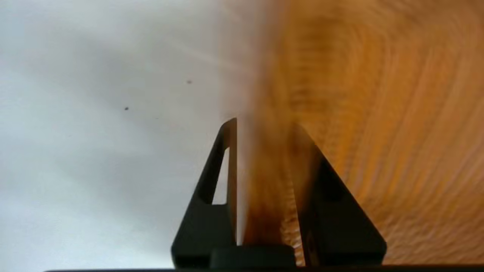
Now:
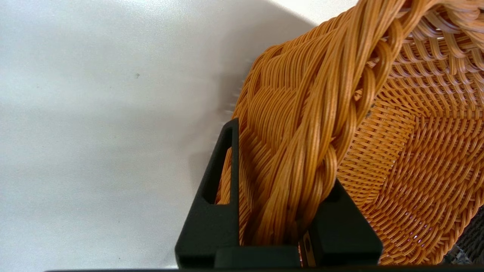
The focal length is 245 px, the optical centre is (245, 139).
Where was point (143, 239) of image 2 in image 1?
out of view
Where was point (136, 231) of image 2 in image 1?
out of view
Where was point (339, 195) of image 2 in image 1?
on the gripper
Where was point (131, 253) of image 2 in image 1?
out of view
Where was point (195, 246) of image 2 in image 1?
on the gripper
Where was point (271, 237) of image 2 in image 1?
on the gripper
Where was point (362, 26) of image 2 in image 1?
out of view
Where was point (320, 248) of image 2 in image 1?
on the gripper
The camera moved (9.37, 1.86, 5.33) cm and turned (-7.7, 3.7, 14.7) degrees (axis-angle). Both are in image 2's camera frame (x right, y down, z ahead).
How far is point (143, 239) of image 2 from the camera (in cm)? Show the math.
Match in image 1: out of view, so can't triangulate
Depth by eye ≈ 16.9 cm
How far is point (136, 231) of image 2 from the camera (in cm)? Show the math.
Match in image 1: out of view, so can't triangulate
Depth by eye ≈ 16.3 cm
